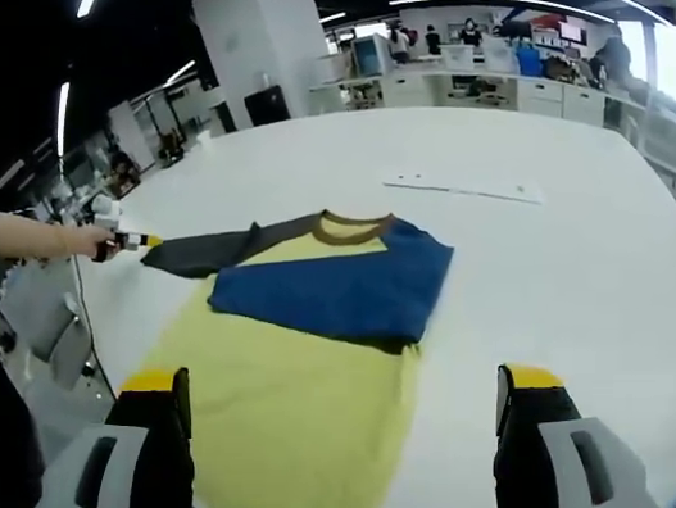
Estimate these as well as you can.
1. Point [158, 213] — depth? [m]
Roughly 0.766 metres.
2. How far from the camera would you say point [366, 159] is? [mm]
Roughly 607 millimetres.
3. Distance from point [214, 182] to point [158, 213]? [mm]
Roughly 231 millimetres.
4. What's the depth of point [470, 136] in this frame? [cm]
Roughly 59.5 centimetres.
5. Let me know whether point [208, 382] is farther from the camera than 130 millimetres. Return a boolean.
True
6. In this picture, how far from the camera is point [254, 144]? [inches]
Roughly 39.9 inches.
